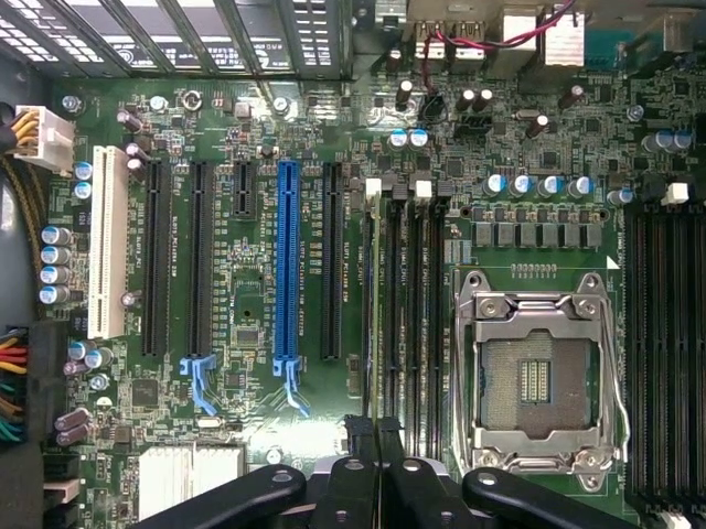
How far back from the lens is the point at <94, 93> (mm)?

It's 206 mm away.

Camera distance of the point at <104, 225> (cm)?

Looks like 19.3 cm.

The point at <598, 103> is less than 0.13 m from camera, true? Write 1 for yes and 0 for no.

0

